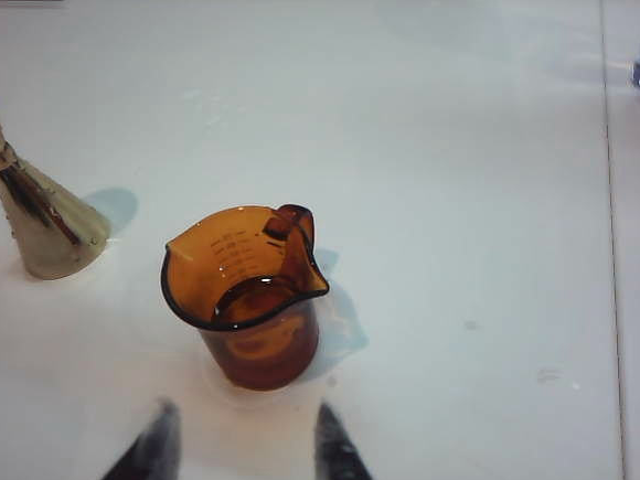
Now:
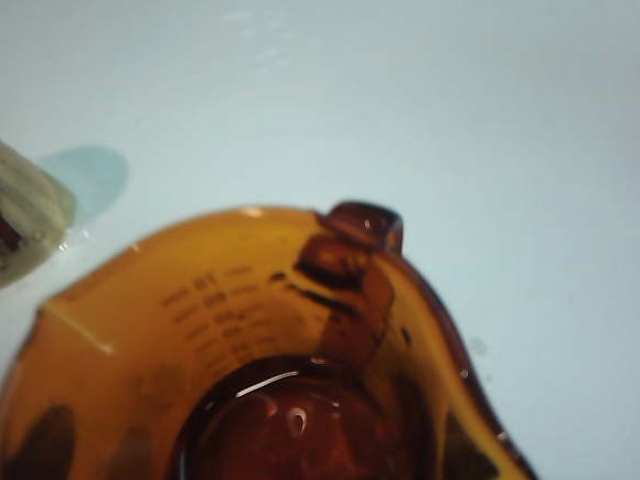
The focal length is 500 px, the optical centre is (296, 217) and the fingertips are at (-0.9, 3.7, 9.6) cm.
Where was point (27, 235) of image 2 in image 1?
[88, 242]
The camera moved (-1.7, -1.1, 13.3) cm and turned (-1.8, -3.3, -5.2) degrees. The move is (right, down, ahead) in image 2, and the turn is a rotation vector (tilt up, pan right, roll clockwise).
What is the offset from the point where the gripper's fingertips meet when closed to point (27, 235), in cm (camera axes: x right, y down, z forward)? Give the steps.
In image 1: (88, 242)
Lens distortion: small
Without the rotation = (88, 242) rotated by (1.8, 3.3, 5.2) degrees = (120, 209)
Disparity in x = 120 - 27 = 93 px
Pixels from centre = 120 - 296 = -176 px
Depth = (focal length * move right - pixels from centre * move ahead) / disparity = (500 * (-1.7) - (-176) * 13.3) / 93 = (-850 - (-2340.8)) / 93 = 1490.8 / 93 = 16.0 cm
Right of the camera = (x - centre x) * depth / focal length = (27 - 296) * 16.0 / 500 = -8.6 cm
Down from the camera = (y - centre y) * depth / focal length = (235 - 217) * 16.0 / 500 = 0.6 cm
From the fingertips = (right, down, depth) - fingertips = (-8.6, 0.6, 16.0) - (-0.9, 3.7, 9.6) = (-7.7, -3.1, 6.4) cm
Between the fingers? no
